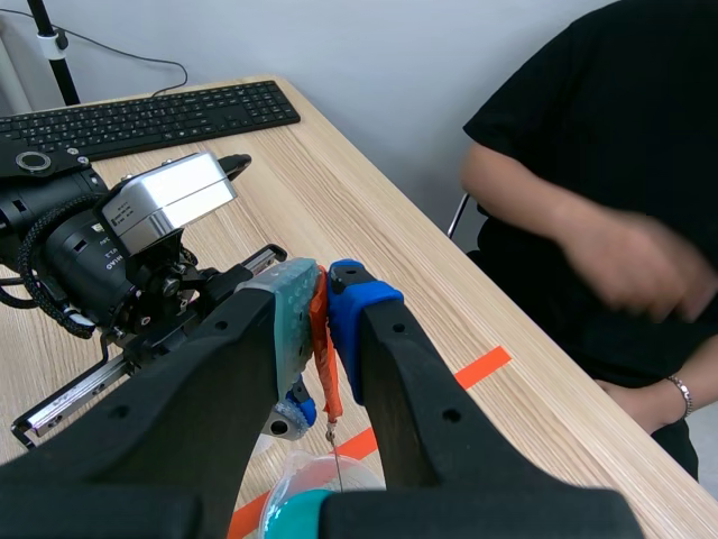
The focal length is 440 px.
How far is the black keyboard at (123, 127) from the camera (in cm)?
63.4
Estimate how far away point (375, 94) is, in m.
0.85
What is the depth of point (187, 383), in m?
0.07
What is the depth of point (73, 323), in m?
0.25
